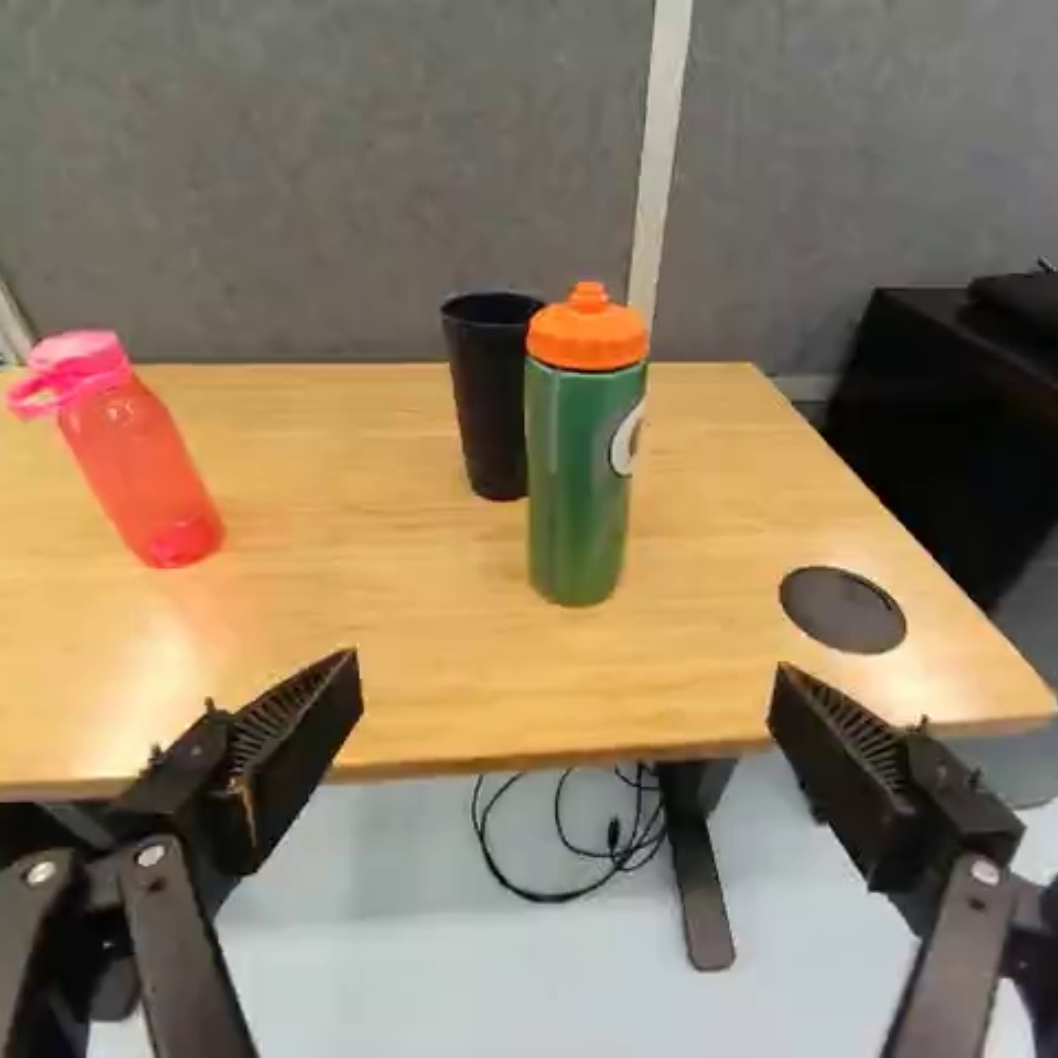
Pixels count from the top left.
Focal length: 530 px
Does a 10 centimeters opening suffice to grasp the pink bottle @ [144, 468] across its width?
yes
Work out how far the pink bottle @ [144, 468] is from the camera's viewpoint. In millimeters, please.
Somewhere near 361 millimeters.
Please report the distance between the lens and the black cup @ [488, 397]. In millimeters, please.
Around 425 millimeters.
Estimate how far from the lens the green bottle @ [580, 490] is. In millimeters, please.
Around 328 millimeters.
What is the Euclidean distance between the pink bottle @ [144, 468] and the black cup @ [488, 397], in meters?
They're about 0.247 meters apart.
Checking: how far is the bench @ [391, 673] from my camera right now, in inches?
Estimated at 13.6 inches.
